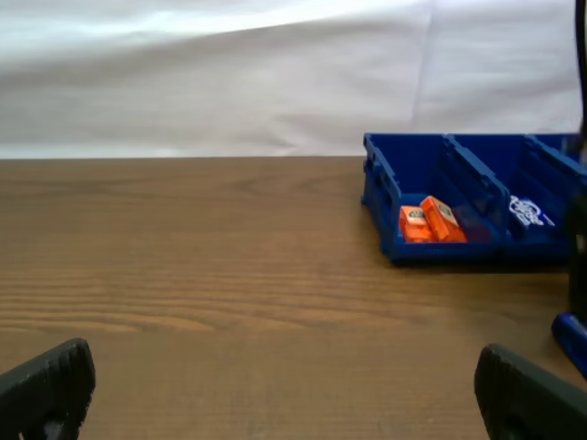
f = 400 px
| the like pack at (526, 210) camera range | 42cm |
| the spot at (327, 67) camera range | 54cm |
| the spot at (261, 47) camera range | 52cm |
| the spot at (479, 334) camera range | 32cm |
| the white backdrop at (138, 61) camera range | 53cm |
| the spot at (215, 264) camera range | 39cm |
